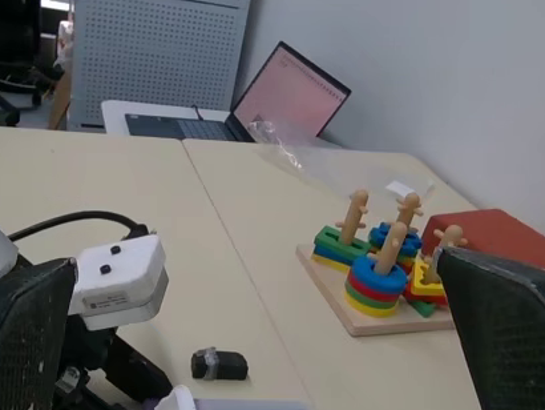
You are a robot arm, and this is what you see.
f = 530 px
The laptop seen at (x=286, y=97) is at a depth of 46.5 inches.
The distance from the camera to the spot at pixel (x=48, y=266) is 3.5 inches.
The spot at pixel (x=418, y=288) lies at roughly 19.4 inches from the camera.
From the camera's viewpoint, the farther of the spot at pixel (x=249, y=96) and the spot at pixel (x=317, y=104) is the spot at pixel (x=249, y=96).
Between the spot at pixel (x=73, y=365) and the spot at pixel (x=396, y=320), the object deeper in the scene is the spot at pixel (x=396, y=320).
